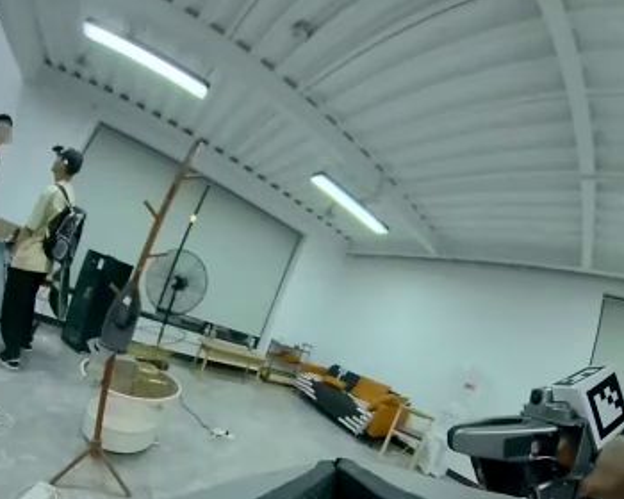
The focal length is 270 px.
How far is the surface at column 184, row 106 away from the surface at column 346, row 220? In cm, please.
280 centimeters

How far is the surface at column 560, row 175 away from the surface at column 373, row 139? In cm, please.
164 centimeters

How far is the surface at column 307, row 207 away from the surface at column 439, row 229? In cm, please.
215 centimeters

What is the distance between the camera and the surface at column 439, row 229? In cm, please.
349 centimeters

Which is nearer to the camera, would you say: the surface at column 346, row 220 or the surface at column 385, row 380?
The surface at column 385, row 380

